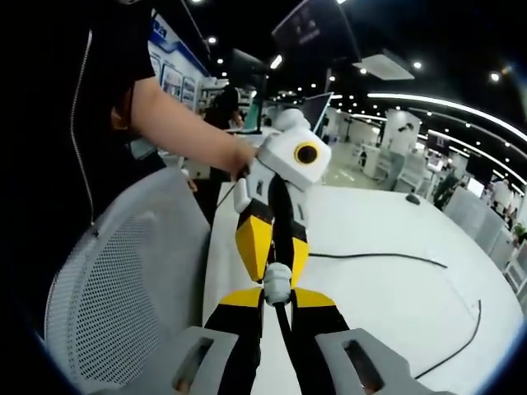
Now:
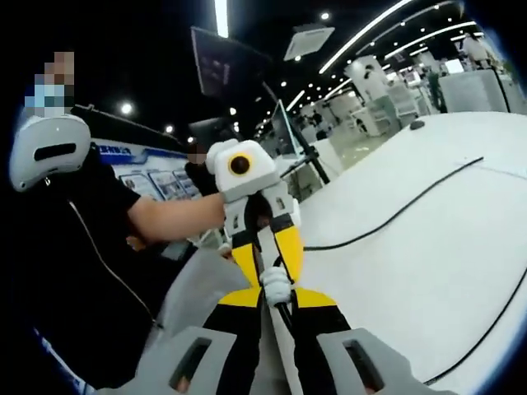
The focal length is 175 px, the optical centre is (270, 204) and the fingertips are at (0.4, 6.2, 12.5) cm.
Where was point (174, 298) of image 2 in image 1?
[122, 206]
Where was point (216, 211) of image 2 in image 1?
[221, 151]
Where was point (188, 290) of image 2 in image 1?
[138, 203]
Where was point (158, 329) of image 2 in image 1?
[92, 235]
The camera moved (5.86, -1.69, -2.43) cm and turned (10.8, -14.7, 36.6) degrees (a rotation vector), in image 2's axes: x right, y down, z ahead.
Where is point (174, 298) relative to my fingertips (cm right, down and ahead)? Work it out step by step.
Match in image 1: (122, 206)
Lens distortion: large, but it mostly cancels out here
With the camera's turn undone = (122, 206) rotated by (-10.8, 14.7, -36.6) degrees = (214, 303)
Shift in x = 214 - 174 = 40 px
Pixels from centre = 214 - 270 = -56 px
Depth = (focal length * move right - pixels from centre * move ahead) / shift = (175 * 5.86 - (-56) * (-2.43)) / 40 = (1025.5 - 136.08) / 40 = 889.42 / 40 = 22.2 cm
Right of the camera: about -15.7 cm
Down from the camera: about 15.3 cm
Offset = (right, down, depth) - fingertips = (-15.7, 15.3, 22.2) - (0.4, 6.2, 12.5) = (-16.1, 9.1, 9.7) cm
Between the fingers? no
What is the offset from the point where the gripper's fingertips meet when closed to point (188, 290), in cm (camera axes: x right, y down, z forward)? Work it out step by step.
Match in image 1: (138, 203)
Lens distortion: large, but it mostly cancels out here
With the camera's turn undone = (138, 203) rotated by (-10.8, 14.7, -36.6) degrees = (223, 292)
Shift in x = 223 - 188 = 35 px
Pixels from centre = 223 - 270 = -47 px
Depth = (focal length * move right - pixels from centre * move ahead) / shift = (175 * 5.86 - (-47) * (-2.43)) / 35 = (1025.5 - 114.21) / 35 = 911.29 / 35 = 26.0 cm
Right of the camera: about -14.7 cm
Down from the camera: about 15.4 cm
Offset = (right, down, depth) - fingertips = (-14.7, 15.4, 26.0) - (0.4, 6.2, 12.5) = (-15.1, 9.2, 13.5) cm
Between the fingers? no
